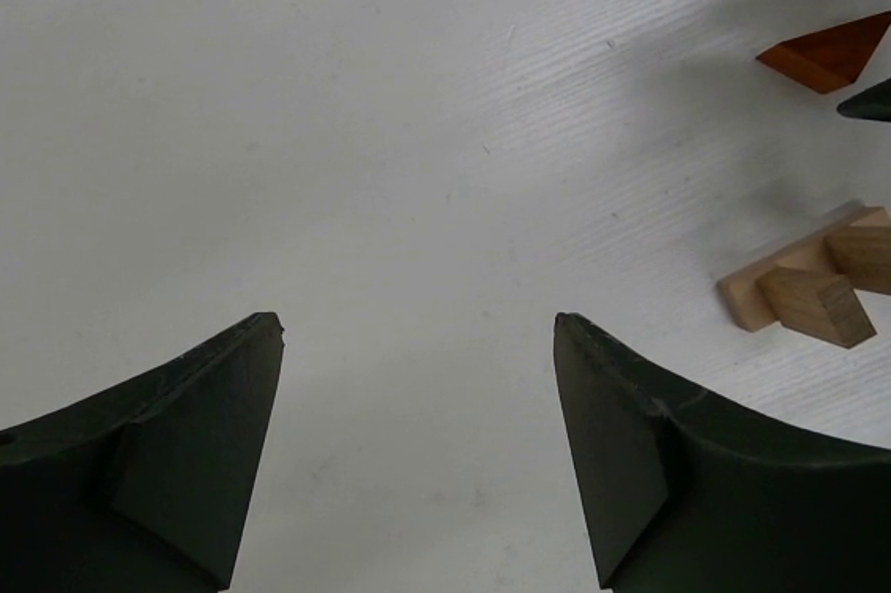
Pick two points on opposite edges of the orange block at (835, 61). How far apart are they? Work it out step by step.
True size ≈ 2.9 cm
Edge pixels: (826, 30), (843, 86)
Apparent size = √((843 − 826)² + (86 − 30)²) = 59 px
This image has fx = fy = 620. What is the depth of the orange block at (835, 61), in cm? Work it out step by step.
Distance from the camera = focal length × true size ÷ apparent size = 620 × 2.9 ÷ 59 = 30.5 cm
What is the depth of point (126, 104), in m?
0.355
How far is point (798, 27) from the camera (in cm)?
32.8
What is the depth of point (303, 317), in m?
0.355
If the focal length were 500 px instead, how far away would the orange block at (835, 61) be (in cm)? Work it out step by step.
Distance from the camera = focal length × true size ÷ apparent size = 500 × 2.9 ÷ 59 = 24.6 cm
